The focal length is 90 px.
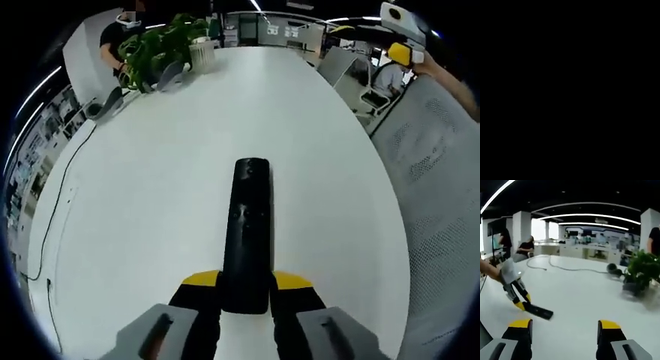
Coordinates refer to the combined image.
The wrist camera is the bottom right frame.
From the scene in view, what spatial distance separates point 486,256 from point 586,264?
9.014 ft

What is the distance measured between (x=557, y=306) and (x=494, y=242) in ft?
7.51

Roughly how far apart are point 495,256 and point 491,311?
2177 millimetres

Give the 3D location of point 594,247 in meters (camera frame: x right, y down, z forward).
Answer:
(0.605, -0.561, 2.202)

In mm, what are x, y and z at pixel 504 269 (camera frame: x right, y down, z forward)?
(-211, -4, 242)

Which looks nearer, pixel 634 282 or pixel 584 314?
pixel 584 314

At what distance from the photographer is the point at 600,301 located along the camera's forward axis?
41.4 cm

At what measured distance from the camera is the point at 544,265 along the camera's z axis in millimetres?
845

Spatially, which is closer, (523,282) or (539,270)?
(523,282)

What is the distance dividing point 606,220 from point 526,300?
3.79 metres

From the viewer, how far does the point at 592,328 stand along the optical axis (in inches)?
10.75

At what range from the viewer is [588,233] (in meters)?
3.65

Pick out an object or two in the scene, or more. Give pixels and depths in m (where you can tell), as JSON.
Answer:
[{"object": "table", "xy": [580, 294], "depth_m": 0.459}, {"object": "plant", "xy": [645, 270]}]

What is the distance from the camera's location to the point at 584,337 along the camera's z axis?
0.774ft

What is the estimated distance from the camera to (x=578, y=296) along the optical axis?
44.7cm

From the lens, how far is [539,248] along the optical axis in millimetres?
2490

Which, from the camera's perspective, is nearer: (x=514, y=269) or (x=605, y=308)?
(x=514, y=269)

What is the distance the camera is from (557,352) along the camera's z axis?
0.18 m
